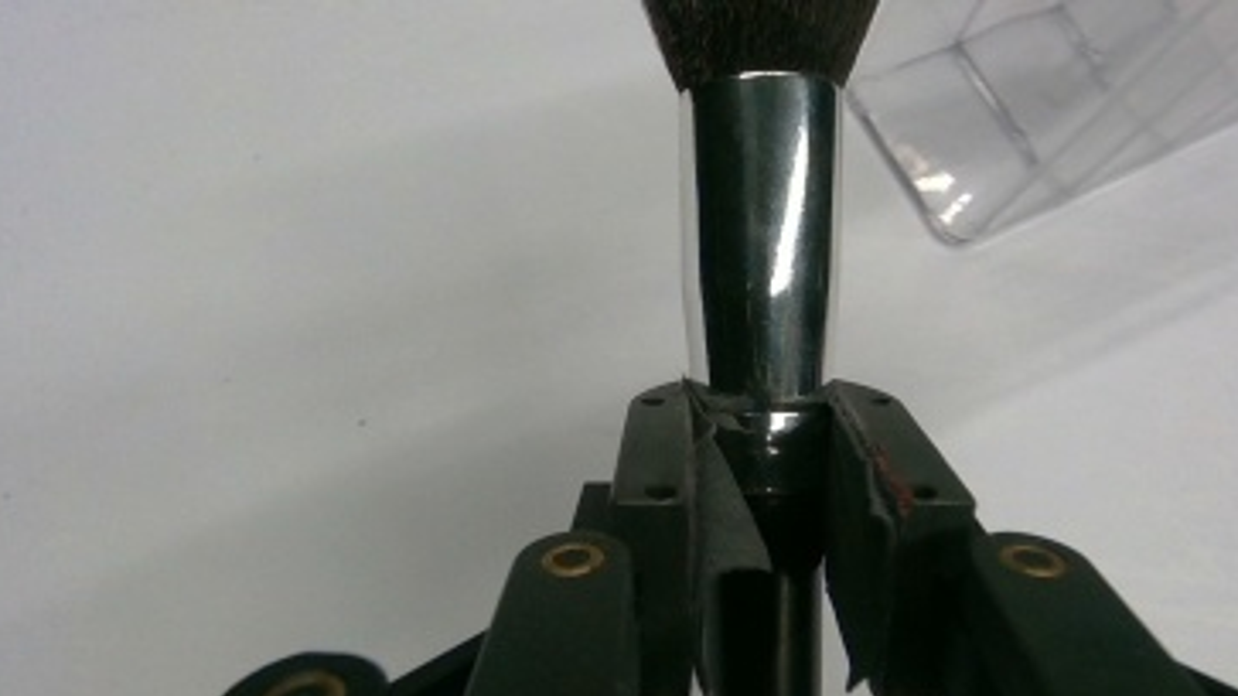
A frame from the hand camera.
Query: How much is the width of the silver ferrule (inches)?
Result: Around 0.7 inches
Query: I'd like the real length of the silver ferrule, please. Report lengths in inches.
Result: Around 1.4 inches
